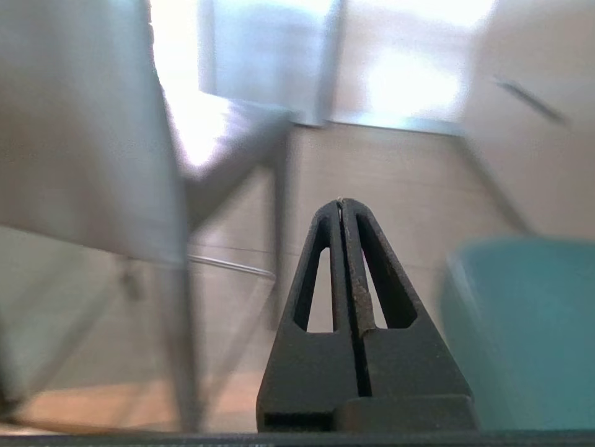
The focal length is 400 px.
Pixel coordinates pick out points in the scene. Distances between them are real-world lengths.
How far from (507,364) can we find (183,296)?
0.312 meters

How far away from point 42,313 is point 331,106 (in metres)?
1.733

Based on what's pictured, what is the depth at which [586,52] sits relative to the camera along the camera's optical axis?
44.65 inches

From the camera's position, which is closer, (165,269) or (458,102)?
(165,269)

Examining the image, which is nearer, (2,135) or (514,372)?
(514,372)

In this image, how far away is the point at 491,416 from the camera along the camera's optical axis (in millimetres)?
236

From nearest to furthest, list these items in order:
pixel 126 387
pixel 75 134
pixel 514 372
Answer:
1. pixel 514 372
2. pixel 75 134
3. pixel 126 387

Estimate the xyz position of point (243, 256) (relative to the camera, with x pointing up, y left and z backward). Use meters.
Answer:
(-0.101, 0.166, -1.245)

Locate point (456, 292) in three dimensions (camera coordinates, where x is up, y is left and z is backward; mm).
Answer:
(-54, -125, -307)

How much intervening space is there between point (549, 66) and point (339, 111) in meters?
1.122

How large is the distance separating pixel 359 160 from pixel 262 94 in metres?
0.678

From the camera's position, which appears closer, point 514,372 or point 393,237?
point 514,372

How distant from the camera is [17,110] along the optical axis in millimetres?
324

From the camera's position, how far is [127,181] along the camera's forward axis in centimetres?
33.8

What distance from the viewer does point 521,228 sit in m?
1.442

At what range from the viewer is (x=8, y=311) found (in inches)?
37.88

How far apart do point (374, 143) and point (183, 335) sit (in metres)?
1.814

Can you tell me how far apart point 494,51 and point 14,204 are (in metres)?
1.962

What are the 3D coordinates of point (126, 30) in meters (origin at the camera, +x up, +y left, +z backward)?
(0.131, 0.115, -0.270)

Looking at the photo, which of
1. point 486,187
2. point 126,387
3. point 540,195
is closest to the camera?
point 126,387

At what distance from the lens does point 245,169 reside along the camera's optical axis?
54.1cm

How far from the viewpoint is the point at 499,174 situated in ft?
5.343

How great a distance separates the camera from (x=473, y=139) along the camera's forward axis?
1.928m
